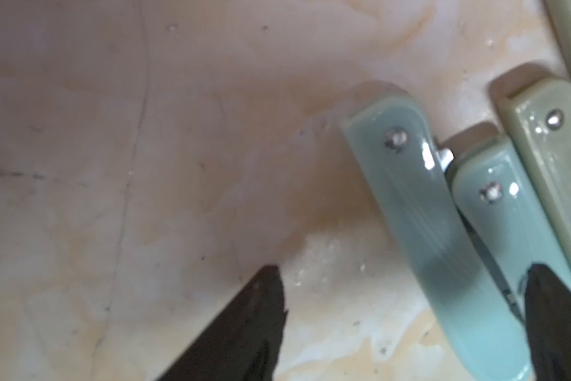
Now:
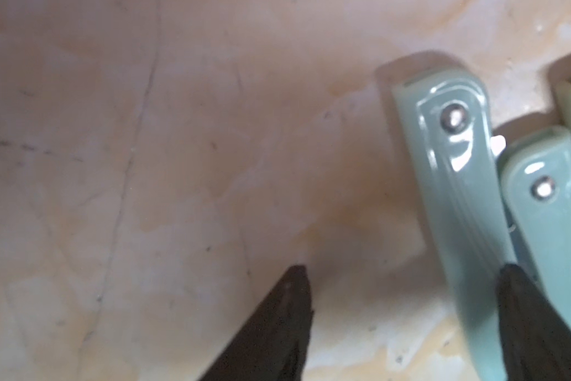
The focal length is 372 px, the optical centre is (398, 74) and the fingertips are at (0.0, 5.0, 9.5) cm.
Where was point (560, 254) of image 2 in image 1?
[516, 248]
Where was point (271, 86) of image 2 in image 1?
[250, 110]
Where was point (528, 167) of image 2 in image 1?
[476, 174]
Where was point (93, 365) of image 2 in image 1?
[105, 369]
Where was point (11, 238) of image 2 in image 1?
[27, 258]
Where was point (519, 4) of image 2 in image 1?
[470, 22]
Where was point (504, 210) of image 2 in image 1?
[458, 214]
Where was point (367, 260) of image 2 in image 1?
[347, 261]
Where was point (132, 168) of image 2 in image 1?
[130, 189]
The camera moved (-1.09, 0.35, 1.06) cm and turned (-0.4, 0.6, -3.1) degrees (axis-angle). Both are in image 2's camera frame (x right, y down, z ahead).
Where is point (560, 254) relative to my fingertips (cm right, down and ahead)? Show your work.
Match in image 1: (516, 248)
Lens distortion: small
Without the rotation = (516, 248) rotated by (0.4, -0.6, 3.1) degrees = (502, 250)
Parallax in x = 502 - 560 = -58 px
Pixels from centre = 502 - 398 = 104 px
Depth = (focal length * move right - pixels from centre * move ahead) / parallax = (372 * (-1.09) - 104 * 1.06) / (-58) = (-405.48 - 110.24) / (-58) = -515.72 / (-58) = 8.9 cm
Right of the camera ≈ 3.9 cm
Down from the camera ≈ 4.0 cm
From the fingertips = (right, down, depth) - fingertips = (3.9, 4.0, 8.9) - (0.0, 5.0, 9.5) = (3.9, -1.0, -0.6) cm
Between the fingers? maybe
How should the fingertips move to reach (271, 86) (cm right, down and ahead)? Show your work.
Match in image 1: (250, 110)
Lens distortion: small
Without the rotation = (250, 110) rotated by (0.4, -0.6, 3.1) degrees = (244, 99)
Parallax in x = 244 - 271 = -27 px
Pixels from centre = 244 - 398 = -154 px
Depth = (focal length * move right - pixels from centre * move ahead) / parallax = (372 * (-1.09) - (-154) * 1.06) / (-27) = (-405.48 - (-163.24)) / (-27) = -242.24 / (-27) = 9.0 cm
Right of the camera = (x - centre x) * depth / focal length = (271 - 398) * 9.0 / 372 = -3.1 cm
Down from the camera = (y - centre y) * depth / focal length = (86 - 74) * 9.0 / 372 = 0.3 cm
From the fingertips = (right, down, depth) - fingertips = (-3.1, 0.3, 9.0) - (0.0, 5.0, 9.5) = (-3.1, -4.7, -0.5) cm
Between the fingers? no
